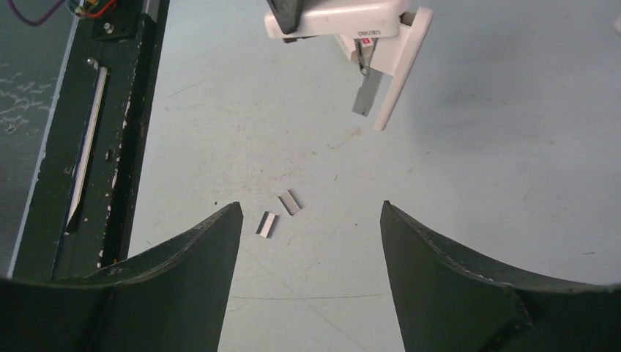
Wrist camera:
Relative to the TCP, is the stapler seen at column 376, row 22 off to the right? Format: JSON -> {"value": true}
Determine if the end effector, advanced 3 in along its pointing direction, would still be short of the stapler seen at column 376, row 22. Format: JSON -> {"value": true}
